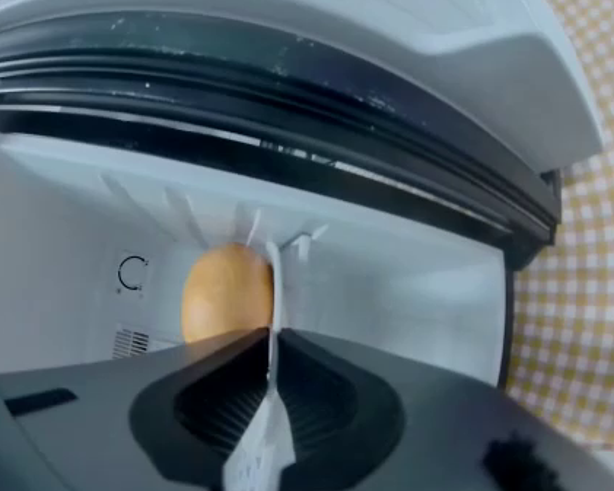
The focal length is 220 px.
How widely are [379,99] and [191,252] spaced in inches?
10.98

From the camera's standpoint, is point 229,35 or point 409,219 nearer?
point 229,35

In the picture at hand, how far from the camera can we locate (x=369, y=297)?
0.319 meters

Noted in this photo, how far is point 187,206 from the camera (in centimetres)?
11.8

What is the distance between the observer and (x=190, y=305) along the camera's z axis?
0.122 m

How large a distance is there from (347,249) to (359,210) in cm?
5.6

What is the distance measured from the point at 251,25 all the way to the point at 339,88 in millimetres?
39

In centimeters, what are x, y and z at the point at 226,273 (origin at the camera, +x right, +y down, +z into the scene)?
(-4.7, 1.7, 12.5)

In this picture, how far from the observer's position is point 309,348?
88 mm

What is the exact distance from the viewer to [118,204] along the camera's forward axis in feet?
0.418

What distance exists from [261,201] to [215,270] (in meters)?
0.053

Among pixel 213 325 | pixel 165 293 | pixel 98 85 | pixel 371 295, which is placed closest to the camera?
pixel 98 85

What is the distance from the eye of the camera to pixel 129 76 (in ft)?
0.155

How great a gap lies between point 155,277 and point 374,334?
1.043ft

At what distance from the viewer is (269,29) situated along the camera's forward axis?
5.5 cm

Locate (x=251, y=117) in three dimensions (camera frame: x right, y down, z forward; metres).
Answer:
(-0.018, -0.044, 0.067)

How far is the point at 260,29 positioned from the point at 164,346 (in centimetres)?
33.0

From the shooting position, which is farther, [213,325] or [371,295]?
[371,295]

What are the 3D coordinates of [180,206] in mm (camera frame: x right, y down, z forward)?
(-78, -23, 119)

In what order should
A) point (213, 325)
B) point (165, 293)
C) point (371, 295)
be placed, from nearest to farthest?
point (213, 325)
point (165, 293)
point (371, 295)

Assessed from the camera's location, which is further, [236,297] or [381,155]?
[236,297]

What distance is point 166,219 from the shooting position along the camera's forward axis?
15.0cm

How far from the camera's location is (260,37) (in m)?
0.054
